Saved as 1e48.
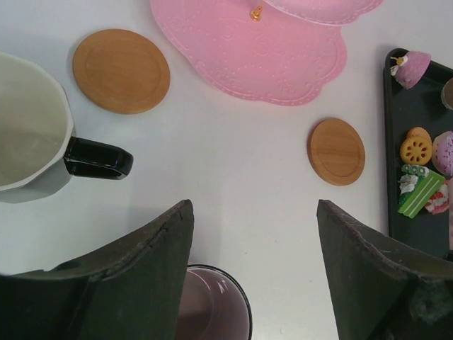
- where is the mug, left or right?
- left
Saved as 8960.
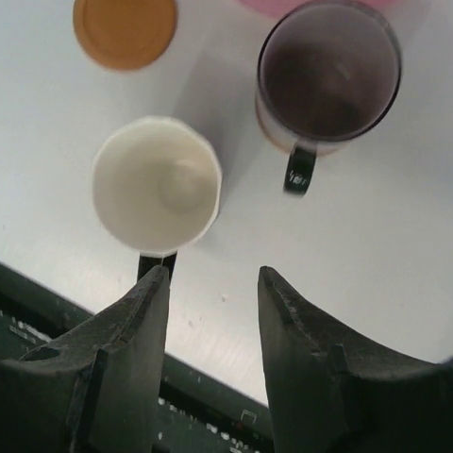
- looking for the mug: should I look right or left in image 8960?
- right
